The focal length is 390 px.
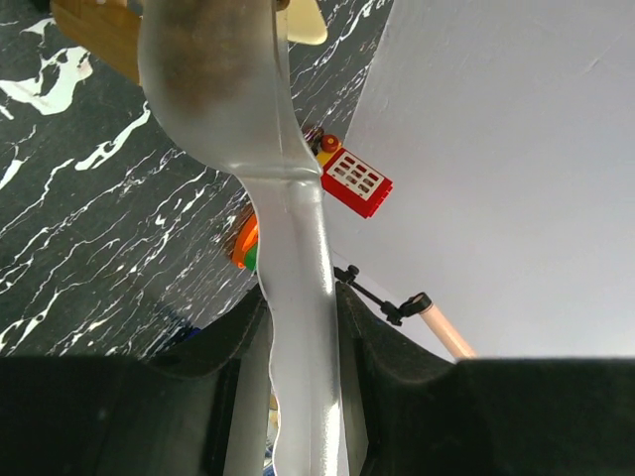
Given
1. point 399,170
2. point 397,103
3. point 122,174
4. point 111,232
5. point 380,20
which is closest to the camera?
point 122,174

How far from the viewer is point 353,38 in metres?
0.438

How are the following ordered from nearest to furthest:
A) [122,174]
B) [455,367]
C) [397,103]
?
[455,367] < [122,174] < [397,103]

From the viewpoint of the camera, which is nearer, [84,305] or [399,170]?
[84,305]

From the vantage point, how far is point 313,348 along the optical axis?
12.4cm

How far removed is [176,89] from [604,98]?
1.622 ft

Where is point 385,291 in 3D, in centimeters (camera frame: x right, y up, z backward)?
(21.7, -14.4, -112.4)

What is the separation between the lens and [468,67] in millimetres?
493

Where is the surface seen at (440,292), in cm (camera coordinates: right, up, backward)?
(32.0, -12.5, -95.6)

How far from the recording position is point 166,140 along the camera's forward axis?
25.5 cm

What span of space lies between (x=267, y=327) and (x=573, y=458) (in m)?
0.087

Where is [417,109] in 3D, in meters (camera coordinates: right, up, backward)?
(0.163, 0.201, -0.590)

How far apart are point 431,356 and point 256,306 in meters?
0.052

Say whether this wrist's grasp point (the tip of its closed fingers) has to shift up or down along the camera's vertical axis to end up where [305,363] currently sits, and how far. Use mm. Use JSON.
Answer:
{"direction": "down", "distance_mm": 21}

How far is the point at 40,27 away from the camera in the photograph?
0.473 ft

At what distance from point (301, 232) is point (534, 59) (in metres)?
0.457

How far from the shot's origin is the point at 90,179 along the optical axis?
0.217m

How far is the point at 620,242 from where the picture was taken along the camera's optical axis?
1.812 ft

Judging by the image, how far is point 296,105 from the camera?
0.417m

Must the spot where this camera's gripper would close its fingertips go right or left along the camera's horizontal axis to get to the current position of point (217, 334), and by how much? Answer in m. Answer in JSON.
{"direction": "left", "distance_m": 0.020}

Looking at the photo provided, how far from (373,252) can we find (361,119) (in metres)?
0.420

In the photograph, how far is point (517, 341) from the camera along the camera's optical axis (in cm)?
91.3

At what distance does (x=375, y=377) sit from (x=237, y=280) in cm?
64.3

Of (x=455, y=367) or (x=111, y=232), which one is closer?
(x=455, y=367)

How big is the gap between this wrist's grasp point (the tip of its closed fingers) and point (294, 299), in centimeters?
2.5

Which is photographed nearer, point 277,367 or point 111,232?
point 277,367

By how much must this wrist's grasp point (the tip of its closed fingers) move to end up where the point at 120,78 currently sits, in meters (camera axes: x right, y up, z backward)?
(-0.092, 0.099, -0.042)
